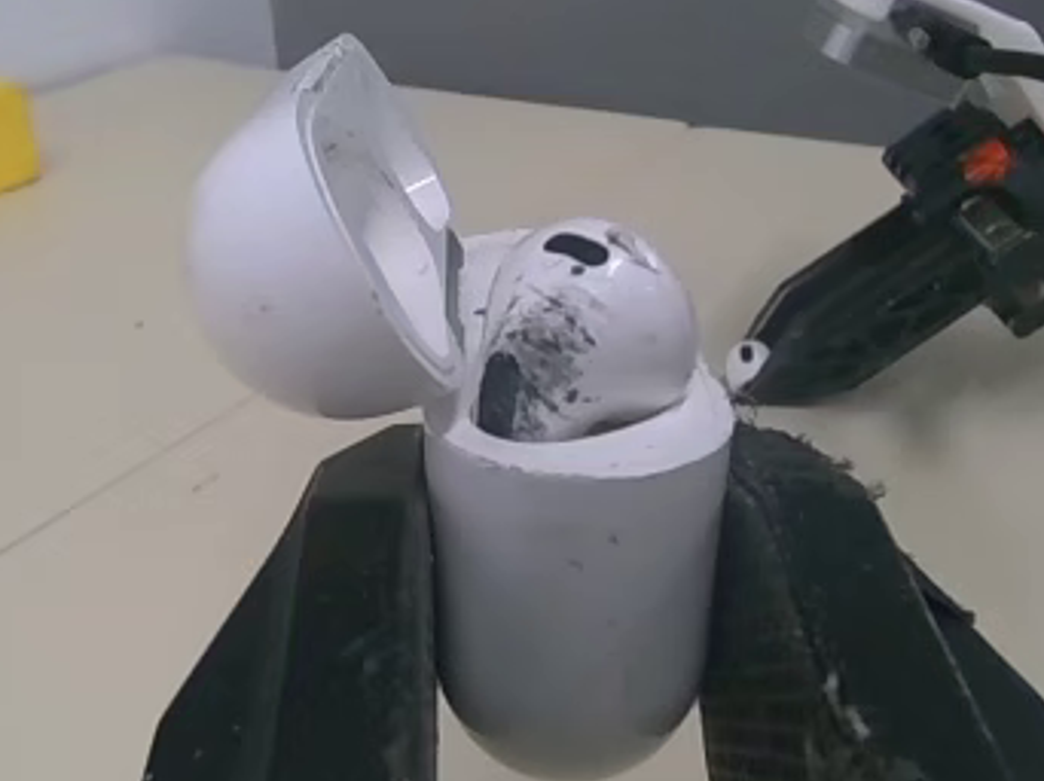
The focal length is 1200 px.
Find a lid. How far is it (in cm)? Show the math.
Pixel: (322, 242)
Edge pixels: (258, 111), (391, 409)
Apparent span = √((391 − 258)² + (409 − 111)²) = 326 px
Physical span ≈ 2.1 cm
Distance from the camera = focal length × physical span ÷ apparent span = 1200 × 2.1 ÷ 326 = 7.7 cm
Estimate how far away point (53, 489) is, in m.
0.336
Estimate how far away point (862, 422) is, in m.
0.331
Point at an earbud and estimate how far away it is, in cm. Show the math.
Pixel: (587, 331)
Edge pixels: (586, 221), (586, 434)
Apparent span = 434 − 221 = 213 px
Physical span ≈ 1.4 cm
Distance from the camera = focal length × physical span ÷ apparent span = 1200 × 1.4 ÷ 213 = 7.9 cm
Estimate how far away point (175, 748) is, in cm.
6.4
